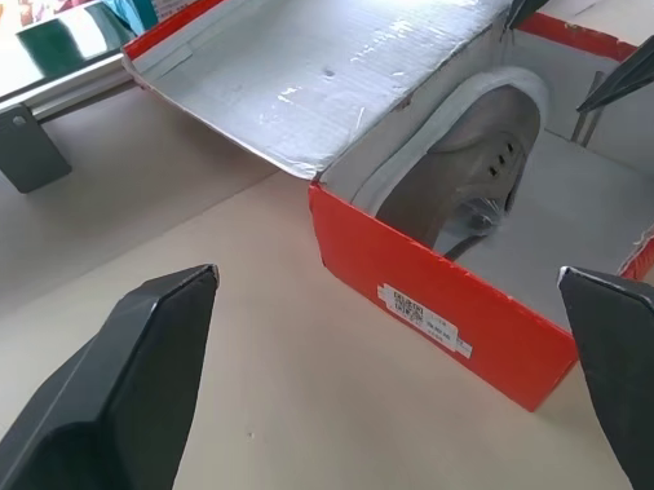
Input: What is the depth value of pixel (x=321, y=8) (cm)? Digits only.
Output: 35.3
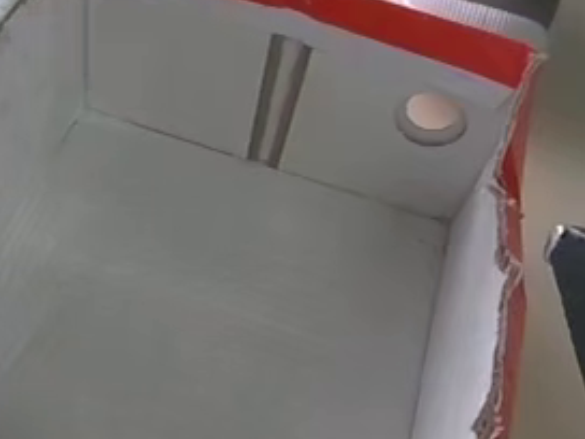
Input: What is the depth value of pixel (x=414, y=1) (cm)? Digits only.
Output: 35.6
